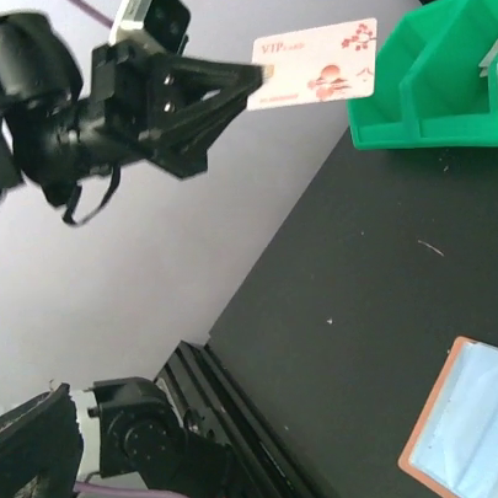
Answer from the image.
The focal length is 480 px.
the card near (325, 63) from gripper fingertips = 0.254 meters.
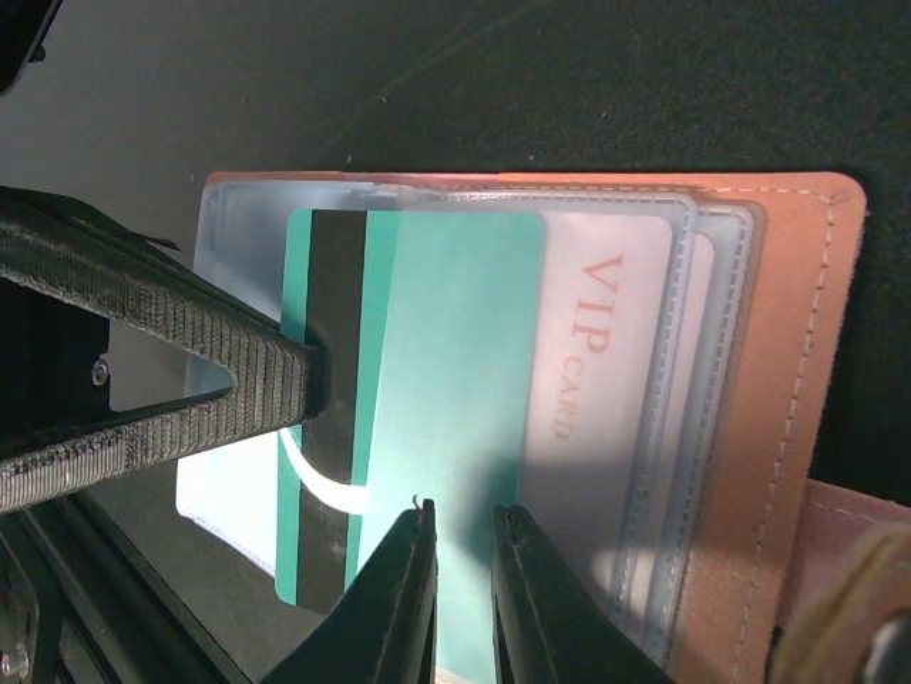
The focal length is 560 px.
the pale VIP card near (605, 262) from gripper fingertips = 0.051 meters.
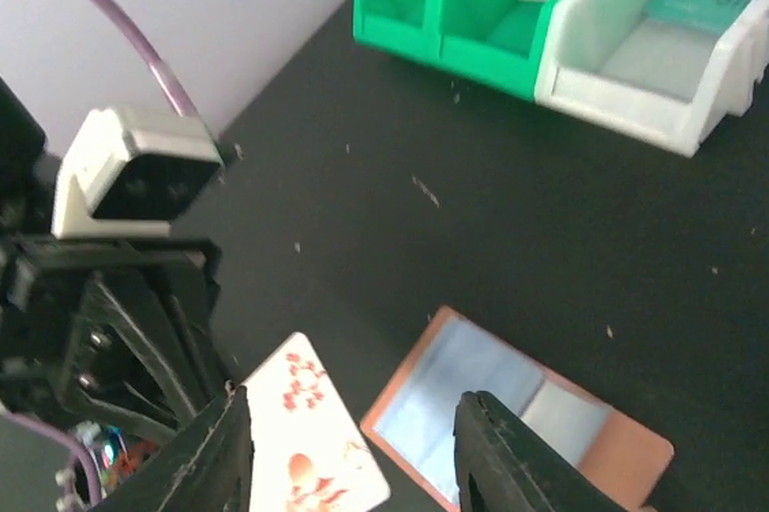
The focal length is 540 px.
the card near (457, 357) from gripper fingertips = 0.266 meters.
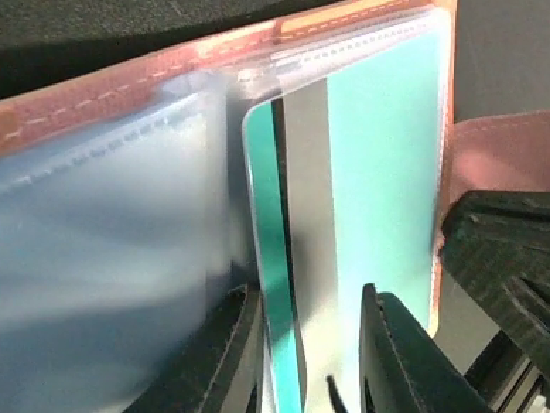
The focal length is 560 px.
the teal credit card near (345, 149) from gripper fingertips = 0.030 meters.
